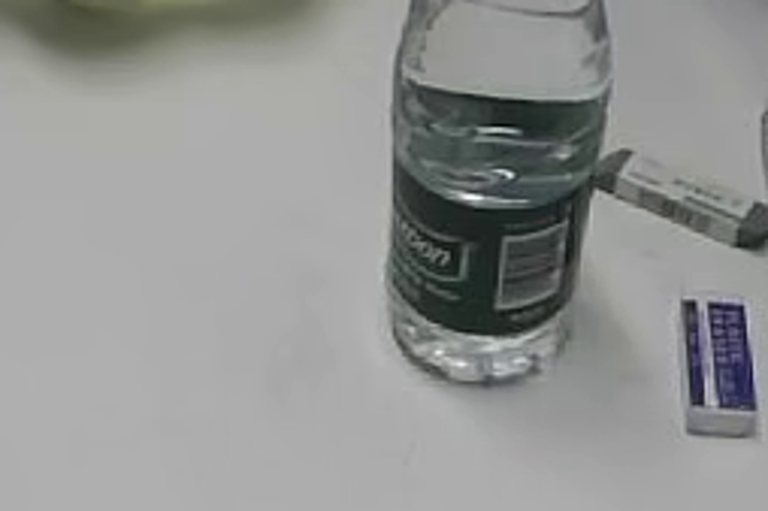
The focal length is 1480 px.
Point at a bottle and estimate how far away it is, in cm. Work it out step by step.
Location: (503, 80)
Endpoints: (394, 94), (605, 98)
Apparent size = √((605 - 394)² + (98 - 94)²) = 211 px
Physical size ≈ 5.5 cm
Distance = focal length × physical size / apparent size = 1480 × 5.5 / 211 = 38.6 cm
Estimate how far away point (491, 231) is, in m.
0.400
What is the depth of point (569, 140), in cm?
38.9
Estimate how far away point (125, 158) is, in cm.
51.9
